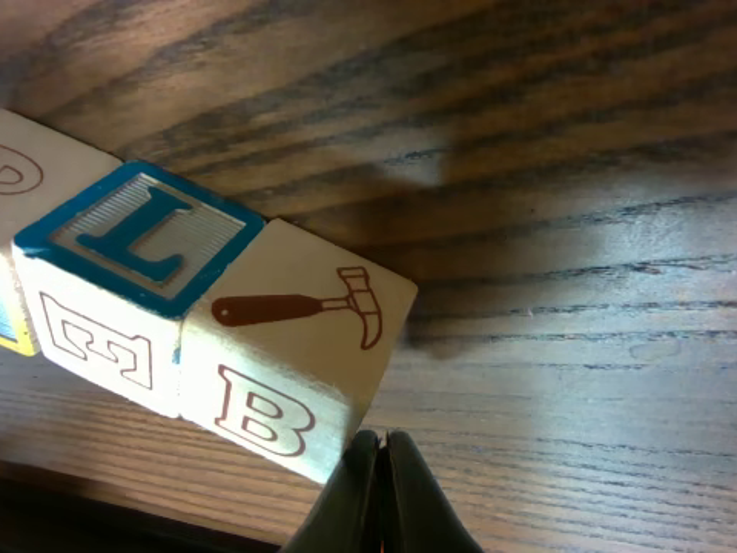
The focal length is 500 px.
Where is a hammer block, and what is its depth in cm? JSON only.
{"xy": [283, 361], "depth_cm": 7.5}
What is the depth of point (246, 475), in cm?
17.0
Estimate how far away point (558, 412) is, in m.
0.103
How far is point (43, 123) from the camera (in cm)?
9.9
